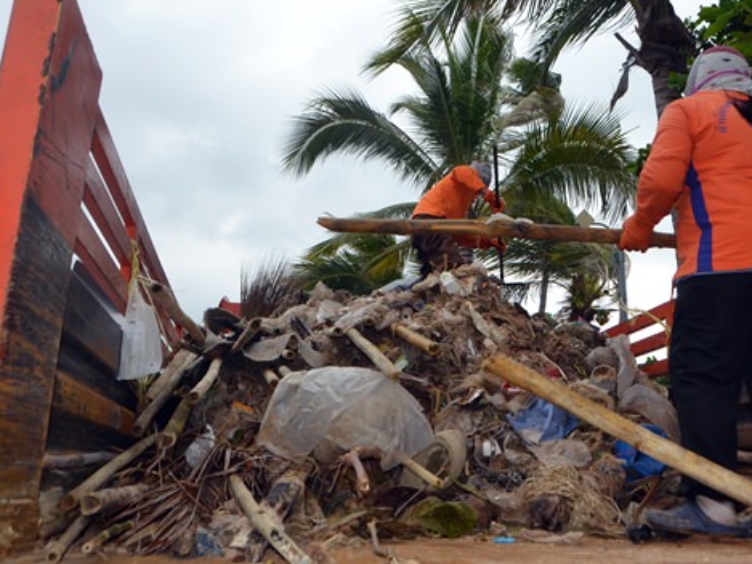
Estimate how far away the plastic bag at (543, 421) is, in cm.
388.1
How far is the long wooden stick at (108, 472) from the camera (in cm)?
268.7
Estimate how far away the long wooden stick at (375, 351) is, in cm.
391.3
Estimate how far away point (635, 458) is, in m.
3.466
